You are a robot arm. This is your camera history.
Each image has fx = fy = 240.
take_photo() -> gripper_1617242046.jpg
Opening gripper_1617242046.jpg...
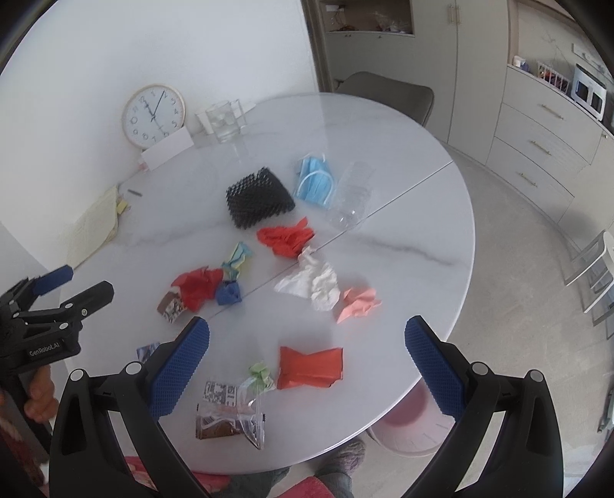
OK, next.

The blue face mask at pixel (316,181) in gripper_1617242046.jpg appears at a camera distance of 41.4 centimeters.
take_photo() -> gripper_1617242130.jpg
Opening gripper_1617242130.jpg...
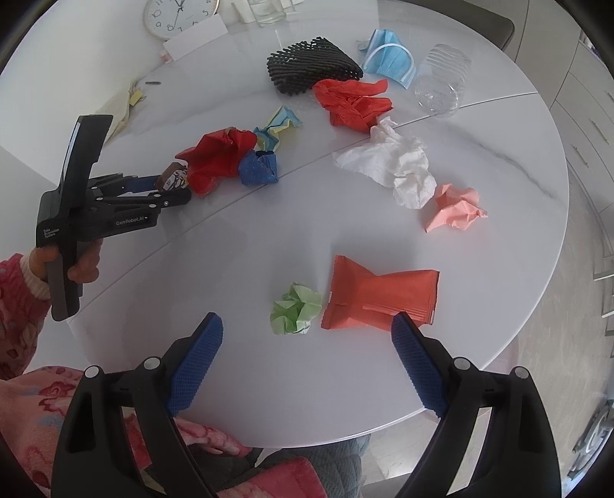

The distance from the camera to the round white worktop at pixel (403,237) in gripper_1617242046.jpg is 35.4 centimeters.
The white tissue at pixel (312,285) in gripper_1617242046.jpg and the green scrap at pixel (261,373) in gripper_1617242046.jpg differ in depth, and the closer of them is the green scrap.
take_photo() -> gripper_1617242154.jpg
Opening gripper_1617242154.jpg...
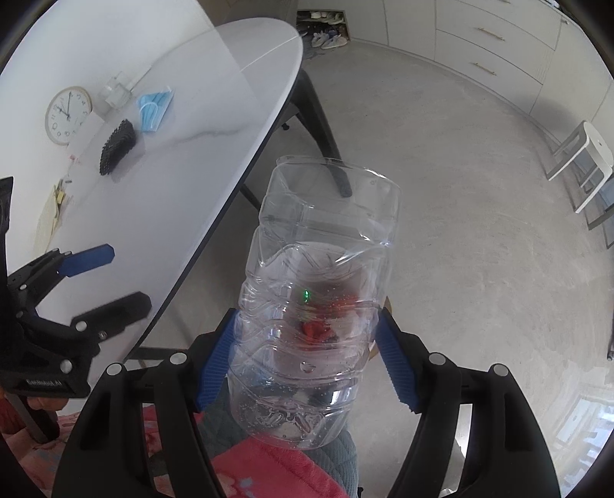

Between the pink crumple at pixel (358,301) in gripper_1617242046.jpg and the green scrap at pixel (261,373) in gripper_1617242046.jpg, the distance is 14.6 centimeters.
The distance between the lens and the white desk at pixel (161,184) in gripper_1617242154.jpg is 27.5 centimeters.
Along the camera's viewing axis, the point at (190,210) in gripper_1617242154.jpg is 24.2 centimeters out.
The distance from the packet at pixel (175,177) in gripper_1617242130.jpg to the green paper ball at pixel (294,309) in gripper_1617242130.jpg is 20.4 centimeters.
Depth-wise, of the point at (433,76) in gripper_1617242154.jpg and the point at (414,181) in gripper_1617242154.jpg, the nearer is the point at (414,181) in gripper_1617242154.jpg.
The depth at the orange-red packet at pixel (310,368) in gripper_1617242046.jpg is 24.8 centimeters.
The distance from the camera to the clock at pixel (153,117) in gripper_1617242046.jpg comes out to 62.6 centimeters.
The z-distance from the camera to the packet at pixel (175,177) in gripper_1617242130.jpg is 23.3 centimeters.
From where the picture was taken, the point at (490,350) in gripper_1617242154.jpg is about 68.0 centimeters away.
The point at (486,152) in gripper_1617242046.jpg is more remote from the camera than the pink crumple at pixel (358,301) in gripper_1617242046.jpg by 105.5 centimeters.
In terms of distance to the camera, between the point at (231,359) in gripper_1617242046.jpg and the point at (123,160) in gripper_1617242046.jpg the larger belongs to the point at (123,160) in gripper_1617242046.jpg.
